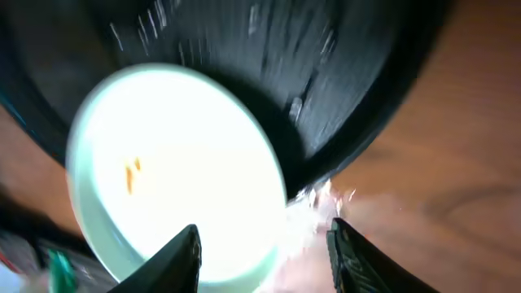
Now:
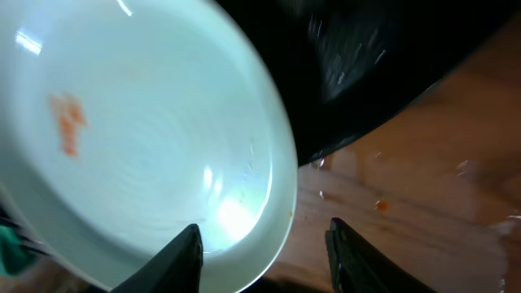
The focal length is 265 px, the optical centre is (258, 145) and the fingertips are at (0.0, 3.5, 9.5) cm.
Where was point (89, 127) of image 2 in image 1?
[143, 173]
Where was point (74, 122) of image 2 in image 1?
[134, 170]
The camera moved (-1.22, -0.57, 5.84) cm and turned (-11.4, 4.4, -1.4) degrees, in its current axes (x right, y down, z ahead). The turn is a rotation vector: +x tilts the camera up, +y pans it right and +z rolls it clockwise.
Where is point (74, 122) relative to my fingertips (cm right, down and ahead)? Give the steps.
In image 1: (134, 170)
Lens distortion: small
Without the rotation = (134, 170) rotated by (11.4, -4.4, 1.4) degrees = (108, 114)
Disparity in x = 108 − 74 = 34 px
Pixels from centre = 108 − 258 = -150 px
Depth = (focal length × move right − pixels from centre × move ahead) ÷ disparity = (265 × (-1.22) − (-150) × 5.84) ÷ 34 = (-323.3 − (-876)) ÷ 34 = 552.7 ÷ 34 = 16.3 cm
Right of the camera = (x − centre x) × depth ÷ focal length = (74 − 258) × 16.3 ÷ 265 = -11.3 cm
Down from the camera = (y − centre y) × depth ÷ focal length = (122 − 145) × 16.3 ÷ 265 = -1.4 cm
From the fingertips = (right, down, depth) − fingertips = (-11.3, -1.4, 16.3) − (0.0, 3.5, 9.5) = (-11.3, -4.9, 6.8) cm
Between the fingers? no
